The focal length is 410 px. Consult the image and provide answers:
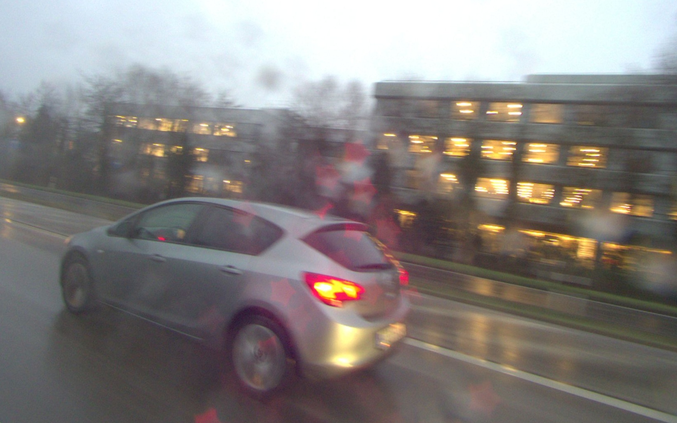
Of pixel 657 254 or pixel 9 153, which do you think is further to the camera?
pixel 9 153

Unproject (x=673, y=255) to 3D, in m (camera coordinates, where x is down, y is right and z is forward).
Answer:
(2.19, 17.19, 21.17)

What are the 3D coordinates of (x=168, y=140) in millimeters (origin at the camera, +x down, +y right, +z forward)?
(-5134, -12843, 30502)

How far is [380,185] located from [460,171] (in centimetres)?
562

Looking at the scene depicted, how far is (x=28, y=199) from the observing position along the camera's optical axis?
64.4ft

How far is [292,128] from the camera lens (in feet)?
97.8

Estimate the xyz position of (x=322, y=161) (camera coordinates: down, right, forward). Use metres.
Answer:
(-3.45, -1.19, 29.62)

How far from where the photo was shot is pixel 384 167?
27.3 m

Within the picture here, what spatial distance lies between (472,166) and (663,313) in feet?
36.2

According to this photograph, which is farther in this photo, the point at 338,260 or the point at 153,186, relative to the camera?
the point at 153,186

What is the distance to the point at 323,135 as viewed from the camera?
29771 mm

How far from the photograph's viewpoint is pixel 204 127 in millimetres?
32239

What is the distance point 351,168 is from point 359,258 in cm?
2591

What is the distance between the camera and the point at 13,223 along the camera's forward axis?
862 inches

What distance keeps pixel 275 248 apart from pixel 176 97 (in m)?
30.8

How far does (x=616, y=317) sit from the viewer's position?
12.2 meters

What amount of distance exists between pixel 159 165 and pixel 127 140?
4.50 metres

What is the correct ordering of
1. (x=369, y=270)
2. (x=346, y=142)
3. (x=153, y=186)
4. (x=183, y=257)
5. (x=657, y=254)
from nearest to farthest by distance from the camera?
(x=369, y=270)
(x=183, y=257)
(x=657, y=254)
(x=346, y=142)
(x=153, y=186)

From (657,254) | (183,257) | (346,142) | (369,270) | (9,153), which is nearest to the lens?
(369,270)

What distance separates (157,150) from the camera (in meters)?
31.3

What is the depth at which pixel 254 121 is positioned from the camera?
4985cm

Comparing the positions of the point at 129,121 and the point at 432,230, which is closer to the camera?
the point at 432,230

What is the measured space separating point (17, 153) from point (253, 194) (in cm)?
1410
